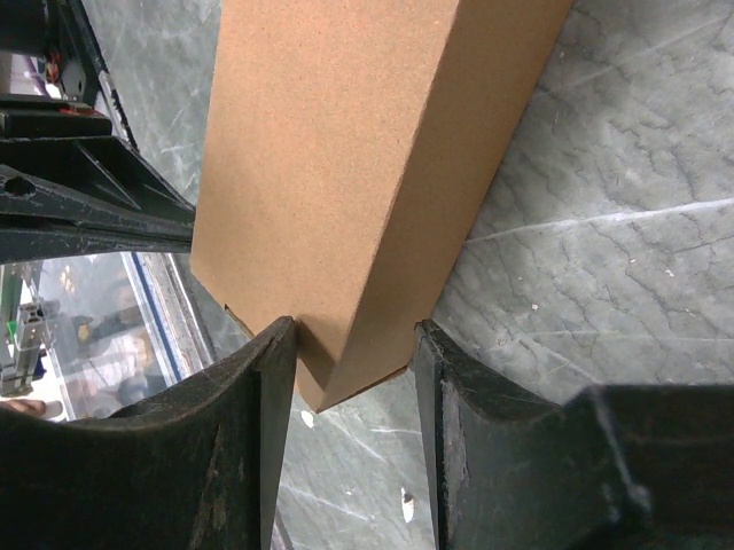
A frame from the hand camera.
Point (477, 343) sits 162mm from the camera.
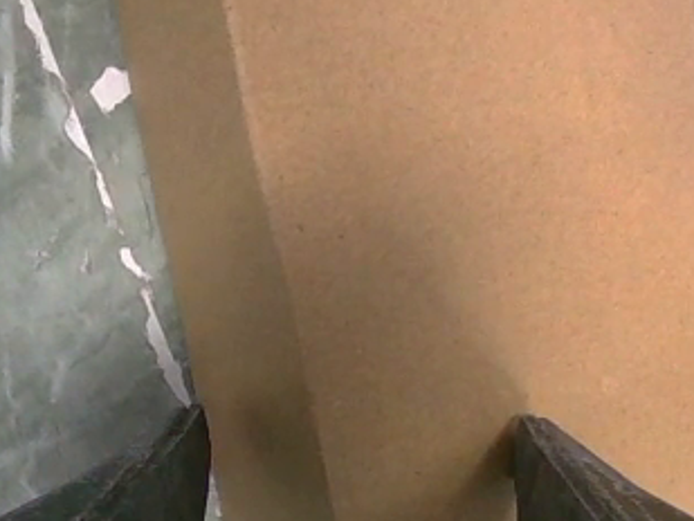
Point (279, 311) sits 128mm from the camera.
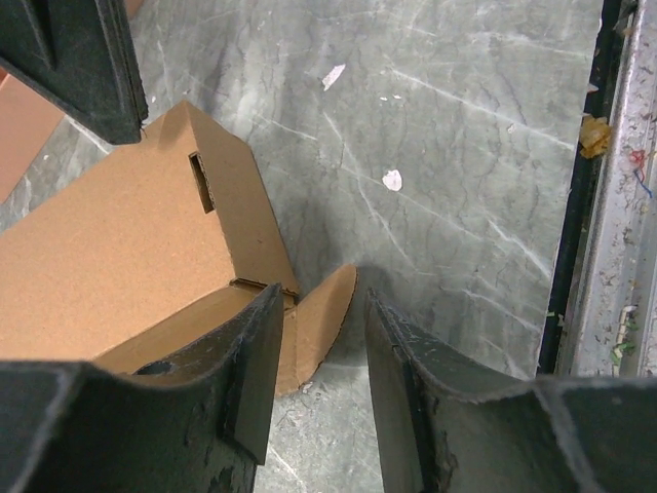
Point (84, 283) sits 176mm from the camera.
